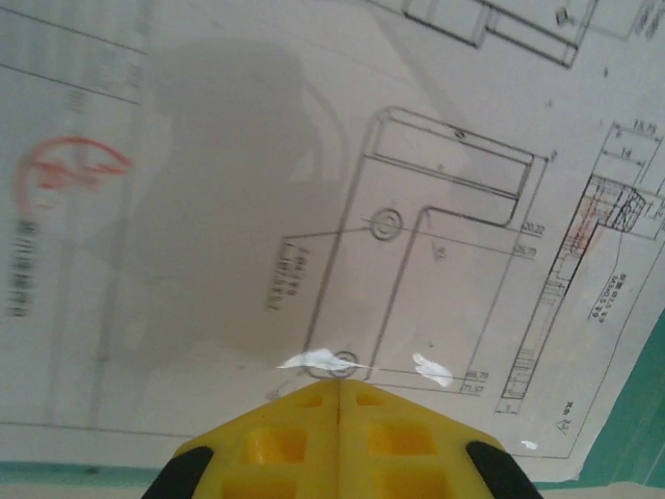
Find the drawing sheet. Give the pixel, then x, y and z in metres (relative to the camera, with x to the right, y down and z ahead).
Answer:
(415,208), at (0.021, -0.010, 0.105)

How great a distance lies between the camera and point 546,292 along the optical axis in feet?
0.41

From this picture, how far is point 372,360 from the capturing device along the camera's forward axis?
116mm

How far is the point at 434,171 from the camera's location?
10.3 centimetres

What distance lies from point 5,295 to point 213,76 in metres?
0.07

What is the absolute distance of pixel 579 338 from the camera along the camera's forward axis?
13.3 cm

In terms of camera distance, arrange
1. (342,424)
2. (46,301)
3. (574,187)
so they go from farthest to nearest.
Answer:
(574,187), (46,301), (342,424)

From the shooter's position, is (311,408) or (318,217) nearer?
(311,408)

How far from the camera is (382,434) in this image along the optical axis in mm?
71

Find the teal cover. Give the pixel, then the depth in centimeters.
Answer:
[637,436], 15.7 centimeters

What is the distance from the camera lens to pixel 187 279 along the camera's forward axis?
9.6cm

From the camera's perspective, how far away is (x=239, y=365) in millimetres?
107

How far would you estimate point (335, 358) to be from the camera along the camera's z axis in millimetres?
113

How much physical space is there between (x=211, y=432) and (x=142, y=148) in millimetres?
58

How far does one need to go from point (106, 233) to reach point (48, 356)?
0.110ft

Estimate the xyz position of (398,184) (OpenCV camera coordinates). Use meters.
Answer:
(0.016, -0.016, 0.101)

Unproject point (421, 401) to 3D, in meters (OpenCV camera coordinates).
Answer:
(0.027, 0.047, 0.126)

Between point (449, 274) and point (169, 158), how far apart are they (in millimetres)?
77

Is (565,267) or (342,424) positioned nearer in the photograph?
(342,424)
